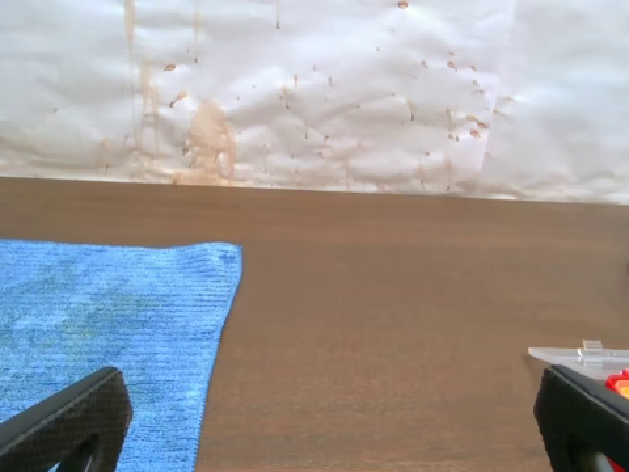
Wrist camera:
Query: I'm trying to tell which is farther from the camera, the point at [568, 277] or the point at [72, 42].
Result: the point at [72, 42]
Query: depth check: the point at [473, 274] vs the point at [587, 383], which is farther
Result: the point at [473, 274]
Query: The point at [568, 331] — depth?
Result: about 15.1 inches
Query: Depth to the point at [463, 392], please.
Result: about 12.4 inches
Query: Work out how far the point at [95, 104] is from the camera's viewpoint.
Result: about 22.7 inches
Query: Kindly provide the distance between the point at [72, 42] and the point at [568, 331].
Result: about 25.6 inches
